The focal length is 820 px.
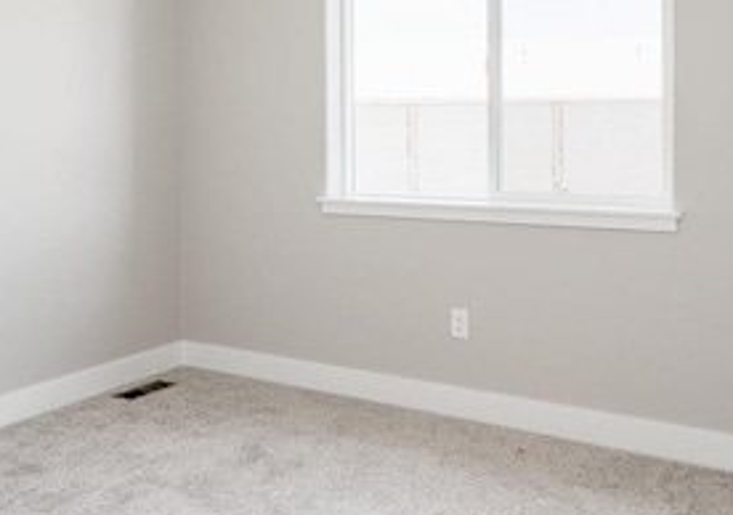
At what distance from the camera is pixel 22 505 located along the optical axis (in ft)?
8.92

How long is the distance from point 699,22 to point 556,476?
166 cm

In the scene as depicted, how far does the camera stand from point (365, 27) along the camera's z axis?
3.79 meters

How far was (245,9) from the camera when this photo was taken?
3.92 meters

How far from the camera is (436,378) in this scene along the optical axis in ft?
11.7

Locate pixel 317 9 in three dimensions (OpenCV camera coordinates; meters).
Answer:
(-0.22, -1.15, 3.71)

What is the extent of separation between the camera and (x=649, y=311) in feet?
9.93

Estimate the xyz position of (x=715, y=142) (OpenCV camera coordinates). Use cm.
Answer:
(123, -41, 284)

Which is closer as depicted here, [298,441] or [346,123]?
[298,441]

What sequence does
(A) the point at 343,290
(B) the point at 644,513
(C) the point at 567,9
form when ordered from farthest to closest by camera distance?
(A) the point at 343,290
(C) the point at 567,9
(B) the point at 644,513

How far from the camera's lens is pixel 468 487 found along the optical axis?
2.82m

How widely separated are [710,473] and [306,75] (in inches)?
92.1

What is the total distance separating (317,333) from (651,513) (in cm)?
176

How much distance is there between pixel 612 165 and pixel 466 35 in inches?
33.8

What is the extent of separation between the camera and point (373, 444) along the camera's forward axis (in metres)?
3.21

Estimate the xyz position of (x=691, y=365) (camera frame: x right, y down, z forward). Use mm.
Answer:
(1168, 377, 2963)

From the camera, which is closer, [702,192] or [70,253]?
[702,192]

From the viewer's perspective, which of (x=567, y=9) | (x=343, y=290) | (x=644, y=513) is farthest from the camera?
(x=343, y=290)

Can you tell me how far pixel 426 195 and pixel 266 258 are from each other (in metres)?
0.87

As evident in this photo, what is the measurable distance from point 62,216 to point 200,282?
82cm

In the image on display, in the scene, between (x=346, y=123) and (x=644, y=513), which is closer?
(x=644, y=513)

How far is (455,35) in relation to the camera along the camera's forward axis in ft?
11.5

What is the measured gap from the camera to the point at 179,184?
4234 millimetres
